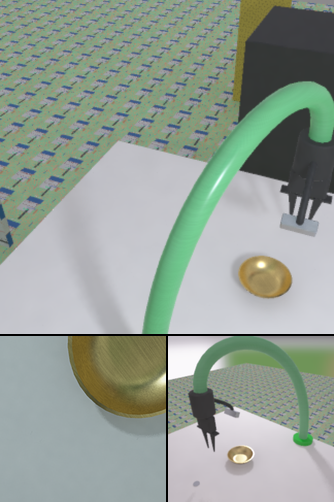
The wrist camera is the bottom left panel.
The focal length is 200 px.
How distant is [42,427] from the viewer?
19.7cm

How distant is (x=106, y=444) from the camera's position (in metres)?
0.20

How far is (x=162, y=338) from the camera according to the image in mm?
165

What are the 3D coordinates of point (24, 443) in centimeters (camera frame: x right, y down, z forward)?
(-5.8, 2.5, 20.3)

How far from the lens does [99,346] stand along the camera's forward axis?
166 mm

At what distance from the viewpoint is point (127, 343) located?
0.17m

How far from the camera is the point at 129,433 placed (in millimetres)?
198

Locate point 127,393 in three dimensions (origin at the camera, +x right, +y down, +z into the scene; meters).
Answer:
(0.038, -0.021, 0.174)

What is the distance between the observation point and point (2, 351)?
0.17 m

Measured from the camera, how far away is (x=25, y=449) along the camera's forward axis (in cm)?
20.5

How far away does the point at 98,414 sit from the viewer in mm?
192
